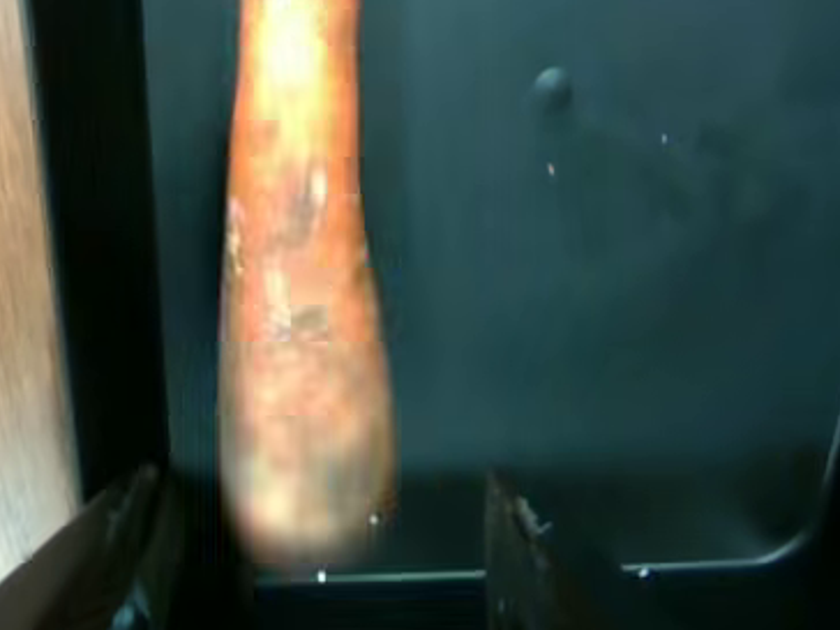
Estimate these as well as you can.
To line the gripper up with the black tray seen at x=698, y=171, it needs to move 0.081 m right.
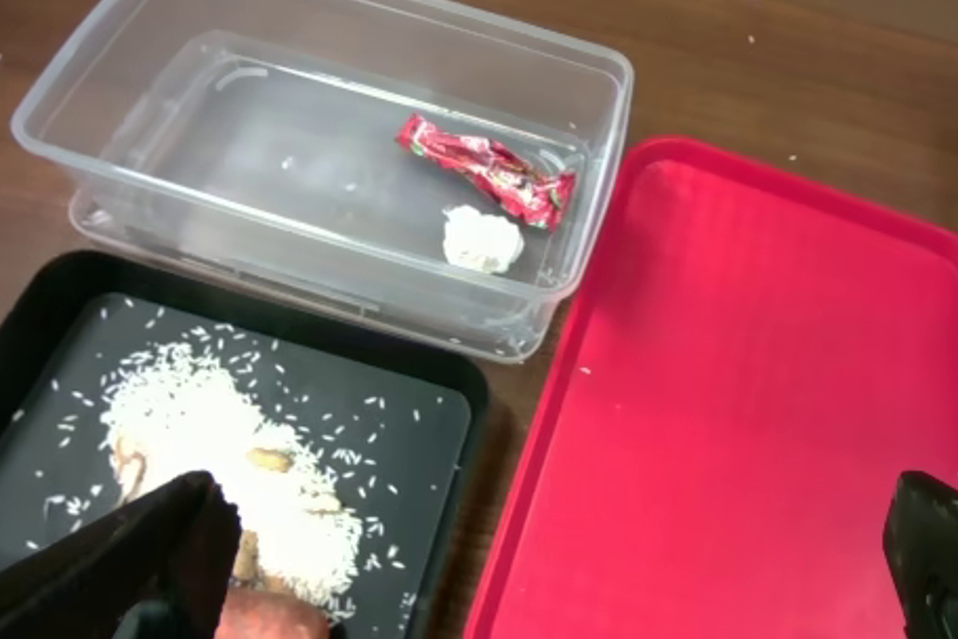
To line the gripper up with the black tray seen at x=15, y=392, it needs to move 0.308 m left.
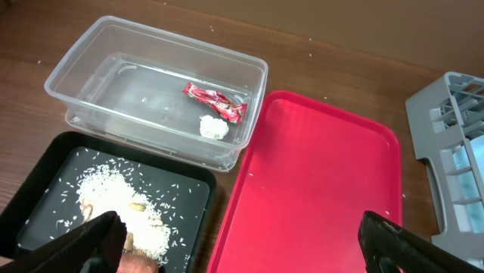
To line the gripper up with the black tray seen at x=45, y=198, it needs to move 0.306 m left.
